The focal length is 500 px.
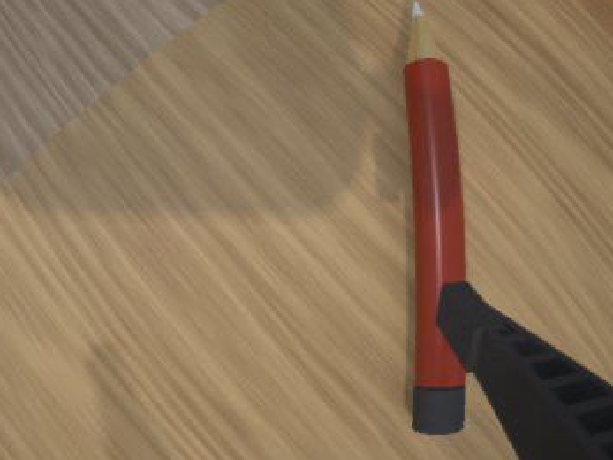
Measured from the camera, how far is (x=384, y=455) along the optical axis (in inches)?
5.78

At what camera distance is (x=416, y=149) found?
15.3cm

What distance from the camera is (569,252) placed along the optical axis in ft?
0.534

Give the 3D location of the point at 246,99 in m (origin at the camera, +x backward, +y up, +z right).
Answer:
(-0.164, 0.044, -0.020)

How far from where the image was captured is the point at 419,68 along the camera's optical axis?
0.154m

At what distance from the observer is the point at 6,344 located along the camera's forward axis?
143 mm

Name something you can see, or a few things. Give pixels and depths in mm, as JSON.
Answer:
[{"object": "marker", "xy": [433, 230], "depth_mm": 145}]

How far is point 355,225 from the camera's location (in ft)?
0.521

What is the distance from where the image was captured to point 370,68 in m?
0.169

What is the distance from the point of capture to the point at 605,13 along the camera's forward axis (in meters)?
0.184
